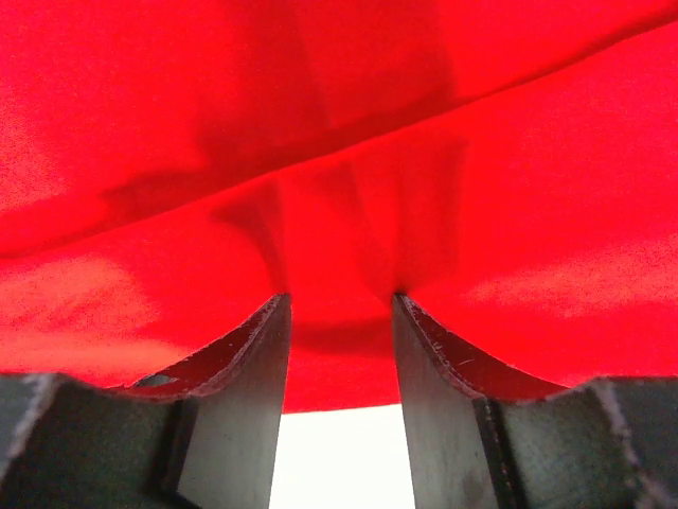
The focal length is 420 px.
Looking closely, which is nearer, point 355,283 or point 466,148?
point 466,148

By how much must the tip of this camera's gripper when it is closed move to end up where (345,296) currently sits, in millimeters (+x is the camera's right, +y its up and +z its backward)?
(2, 1, -5)

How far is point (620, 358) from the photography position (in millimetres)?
156

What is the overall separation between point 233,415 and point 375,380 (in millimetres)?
115

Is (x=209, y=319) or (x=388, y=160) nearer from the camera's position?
(x=388, y=160)

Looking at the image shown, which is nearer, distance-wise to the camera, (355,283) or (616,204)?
(616,204)

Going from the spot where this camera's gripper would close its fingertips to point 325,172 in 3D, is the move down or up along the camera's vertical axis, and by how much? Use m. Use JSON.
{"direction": "up", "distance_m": 0.041}

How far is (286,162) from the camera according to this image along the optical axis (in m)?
0.126

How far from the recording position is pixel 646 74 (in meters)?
0.102

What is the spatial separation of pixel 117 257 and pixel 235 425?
0.338 ft

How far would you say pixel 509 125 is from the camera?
11.4cm

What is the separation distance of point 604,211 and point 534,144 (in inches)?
1.26

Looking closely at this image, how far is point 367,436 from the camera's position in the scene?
0.680 feet

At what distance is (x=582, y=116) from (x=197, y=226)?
0.121 metres

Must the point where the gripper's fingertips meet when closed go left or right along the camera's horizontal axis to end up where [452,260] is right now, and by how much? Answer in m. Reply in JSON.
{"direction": "right", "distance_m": 0.038}

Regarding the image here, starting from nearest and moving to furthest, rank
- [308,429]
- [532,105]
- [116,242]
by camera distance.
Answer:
[532,105], [116,242], [308,429]

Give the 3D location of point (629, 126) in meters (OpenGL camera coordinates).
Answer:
(0.077, 0.033, -0.110)

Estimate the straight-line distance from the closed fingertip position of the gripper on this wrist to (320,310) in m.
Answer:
0.014

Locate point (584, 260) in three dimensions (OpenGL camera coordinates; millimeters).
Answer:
(78, -3, -134)

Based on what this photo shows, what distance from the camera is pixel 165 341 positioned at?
0.177 m

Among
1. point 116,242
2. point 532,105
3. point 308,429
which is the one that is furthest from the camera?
point 308,429

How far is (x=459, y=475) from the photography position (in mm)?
70

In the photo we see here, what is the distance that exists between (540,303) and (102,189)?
0.508ft

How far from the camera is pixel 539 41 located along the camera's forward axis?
0.100m

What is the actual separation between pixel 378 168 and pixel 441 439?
3.00 inches

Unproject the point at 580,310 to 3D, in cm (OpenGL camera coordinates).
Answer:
(8.4, -2.1, -14.6)

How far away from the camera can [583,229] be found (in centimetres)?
12.9
